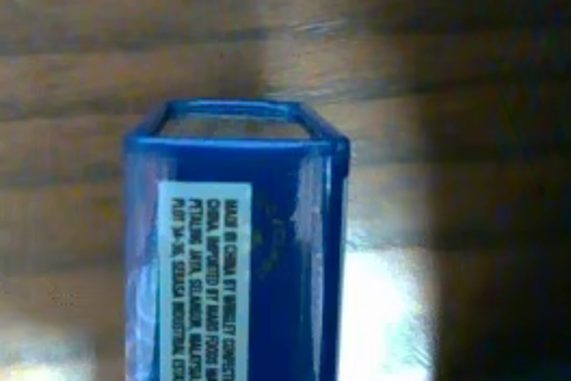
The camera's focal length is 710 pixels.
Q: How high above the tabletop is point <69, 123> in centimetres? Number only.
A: 0.0
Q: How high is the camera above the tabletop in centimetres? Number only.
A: 10.6
